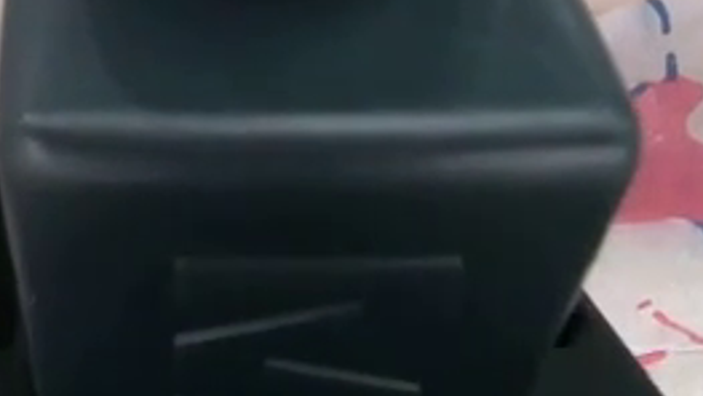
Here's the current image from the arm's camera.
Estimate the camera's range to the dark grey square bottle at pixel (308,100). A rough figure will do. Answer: roughly 5 cm
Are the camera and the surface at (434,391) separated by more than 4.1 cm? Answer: yes
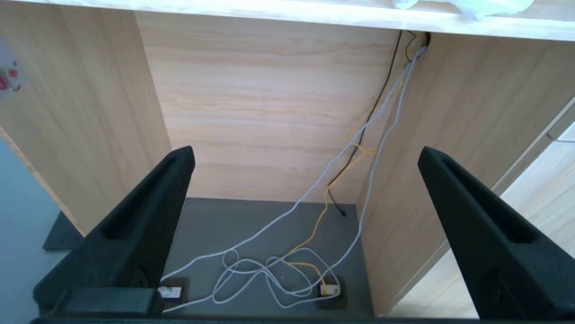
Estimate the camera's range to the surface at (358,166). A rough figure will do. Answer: roughly 113 cm
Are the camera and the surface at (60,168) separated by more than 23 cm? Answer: yes
